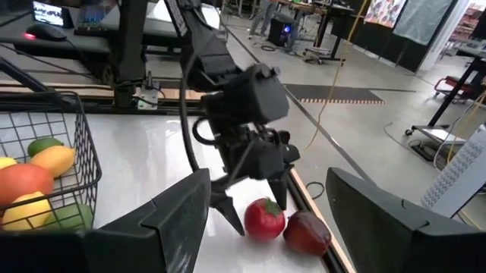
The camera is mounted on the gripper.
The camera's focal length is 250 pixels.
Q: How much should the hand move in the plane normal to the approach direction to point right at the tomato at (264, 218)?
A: You'd move 1.9 cm to the right and 20.9 cm down.
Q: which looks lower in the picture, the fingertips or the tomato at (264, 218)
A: In the picture, the tomato at (264, 218) appears lower than the fingertips.
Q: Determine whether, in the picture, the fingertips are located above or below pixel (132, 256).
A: In the picture, the fingertips are above pixel (132, 256).
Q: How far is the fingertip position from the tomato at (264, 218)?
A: That's about 31.3 cm.
